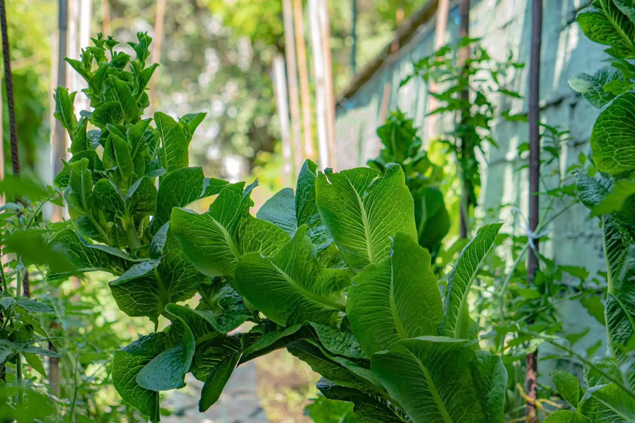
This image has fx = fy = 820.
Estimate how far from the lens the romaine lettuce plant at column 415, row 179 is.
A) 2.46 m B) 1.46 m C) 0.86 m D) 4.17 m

A

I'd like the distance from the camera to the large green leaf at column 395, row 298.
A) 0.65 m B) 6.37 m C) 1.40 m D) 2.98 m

C

